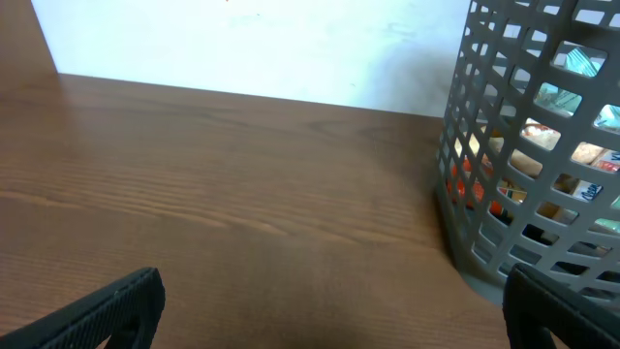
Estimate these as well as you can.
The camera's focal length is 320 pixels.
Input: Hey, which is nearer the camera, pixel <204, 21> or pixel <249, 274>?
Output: pixel <249, 274>
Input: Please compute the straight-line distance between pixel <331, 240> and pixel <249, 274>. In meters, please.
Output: 0.090
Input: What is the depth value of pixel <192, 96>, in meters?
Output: 0.581
